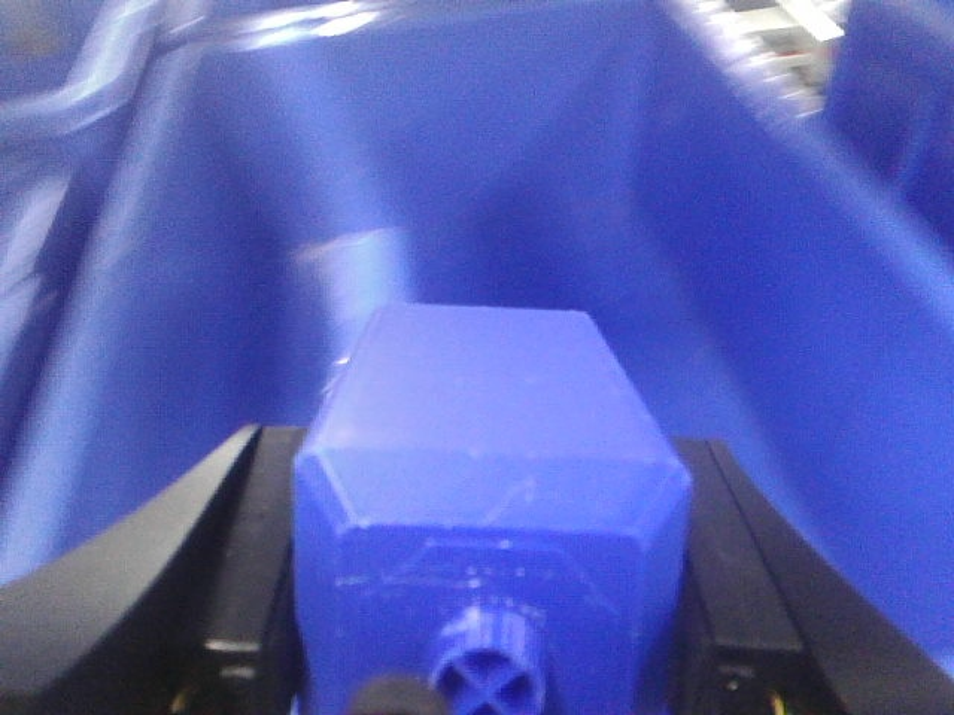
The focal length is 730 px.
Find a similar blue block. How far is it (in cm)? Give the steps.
Location: (492, 487)
Opposite edges: (295, 510), (686, 510)
Apparent size = 686 - 295 = 391 px
Real size ~ 4.2 cm
Depth = focal length * real size / apparent size = 730 * 4.2 / 391 = 7.8 cm
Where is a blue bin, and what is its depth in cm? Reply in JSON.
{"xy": [534, 155], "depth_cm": 57.3}
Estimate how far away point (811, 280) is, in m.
0.36
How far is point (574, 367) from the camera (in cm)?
10.5
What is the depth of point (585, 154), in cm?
57.6
